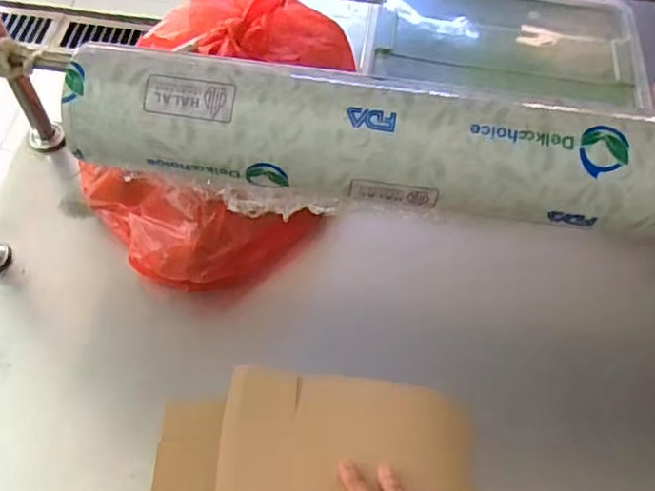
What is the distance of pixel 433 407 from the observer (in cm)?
59.9

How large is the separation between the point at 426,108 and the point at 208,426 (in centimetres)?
40.3

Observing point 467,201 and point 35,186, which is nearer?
point 467,201

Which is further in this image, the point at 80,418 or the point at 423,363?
the point at 423,363

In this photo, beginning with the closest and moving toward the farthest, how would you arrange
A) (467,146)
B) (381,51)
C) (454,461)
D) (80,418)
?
(467,146) → (454,461) → (80,418) → (381,51)

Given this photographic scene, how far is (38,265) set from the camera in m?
0.720

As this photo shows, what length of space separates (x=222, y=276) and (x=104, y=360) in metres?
0.163

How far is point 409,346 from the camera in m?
0.871

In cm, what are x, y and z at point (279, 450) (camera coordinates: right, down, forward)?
(-4.3, 18.2, 54.0)

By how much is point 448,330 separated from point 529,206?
1.682 ft

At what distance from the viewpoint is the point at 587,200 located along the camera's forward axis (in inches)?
15.68

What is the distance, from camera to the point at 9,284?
71.2 cm

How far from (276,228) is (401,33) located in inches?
13.49

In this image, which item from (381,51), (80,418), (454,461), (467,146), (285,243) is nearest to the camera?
(467,146)

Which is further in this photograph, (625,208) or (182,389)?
(182,389)

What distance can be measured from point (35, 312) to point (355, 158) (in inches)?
19.21

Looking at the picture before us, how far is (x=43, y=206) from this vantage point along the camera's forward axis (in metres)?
0.751

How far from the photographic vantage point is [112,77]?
0.393 meters

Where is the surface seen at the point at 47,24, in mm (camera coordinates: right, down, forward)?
(-924, -729, 1990)

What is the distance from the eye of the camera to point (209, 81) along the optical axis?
39.4 cm

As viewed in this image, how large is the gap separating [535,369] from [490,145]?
0.599 meters

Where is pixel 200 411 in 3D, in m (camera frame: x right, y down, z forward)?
(-0.131, 0.171, 0.625)

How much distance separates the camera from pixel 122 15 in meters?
2.147
